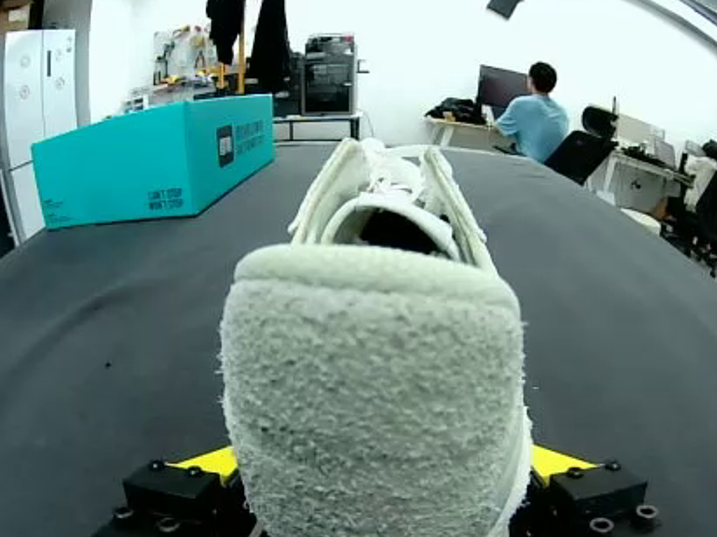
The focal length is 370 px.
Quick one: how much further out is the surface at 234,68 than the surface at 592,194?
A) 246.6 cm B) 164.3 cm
B)

